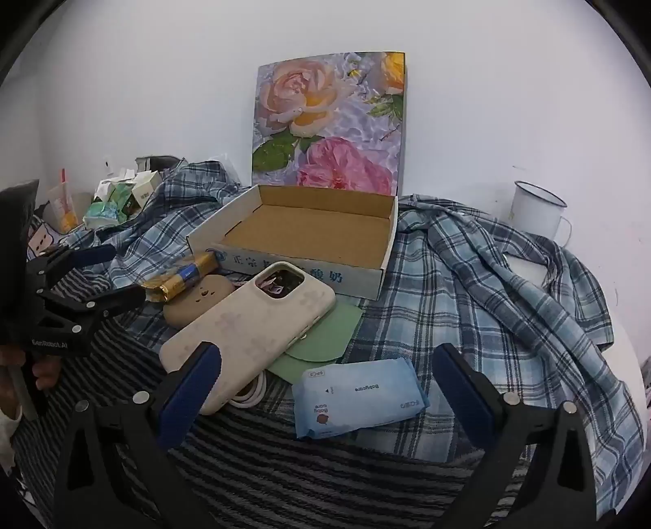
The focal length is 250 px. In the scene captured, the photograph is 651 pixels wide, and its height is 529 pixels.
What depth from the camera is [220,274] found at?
11.25 inches

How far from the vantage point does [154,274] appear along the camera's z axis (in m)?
0.289

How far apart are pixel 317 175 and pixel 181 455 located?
44.8cm

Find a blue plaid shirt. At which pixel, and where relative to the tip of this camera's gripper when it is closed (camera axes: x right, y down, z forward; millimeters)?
[480, 293], offset (163, -13, 96)

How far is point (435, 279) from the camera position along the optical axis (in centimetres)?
25.7

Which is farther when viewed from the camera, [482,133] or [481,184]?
[481,184]

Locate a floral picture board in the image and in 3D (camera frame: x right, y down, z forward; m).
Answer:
(329, 121), at (0.009, -0.265, 0.387)

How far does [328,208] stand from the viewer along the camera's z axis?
0.395m

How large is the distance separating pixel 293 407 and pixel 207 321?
0.309 feet

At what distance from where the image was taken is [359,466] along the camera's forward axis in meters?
0.114

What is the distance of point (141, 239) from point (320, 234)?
0.311 m

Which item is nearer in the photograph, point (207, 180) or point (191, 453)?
point (191, 453)

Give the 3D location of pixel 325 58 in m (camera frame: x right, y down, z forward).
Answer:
(0.001, -0.394, 0.337)

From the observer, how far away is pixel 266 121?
1.402 ft

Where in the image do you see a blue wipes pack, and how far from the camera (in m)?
[358, 394], 0.136 m

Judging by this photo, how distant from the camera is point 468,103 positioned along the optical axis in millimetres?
324

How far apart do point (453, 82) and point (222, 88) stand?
499 millimetres

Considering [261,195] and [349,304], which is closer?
[349,304]

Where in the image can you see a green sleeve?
[325,337]

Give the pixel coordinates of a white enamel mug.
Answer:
[536,212]

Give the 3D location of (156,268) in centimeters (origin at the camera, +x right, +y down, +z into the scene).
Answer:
(-24.4, -0.5, 30.3)

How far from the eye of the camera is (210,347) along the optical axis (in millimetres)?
94

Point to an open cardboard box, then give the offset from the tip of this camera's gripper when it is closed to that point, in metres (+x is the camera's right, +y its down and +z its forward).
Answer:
(309, 232), offset (-0.023, -0.092, 0.221)
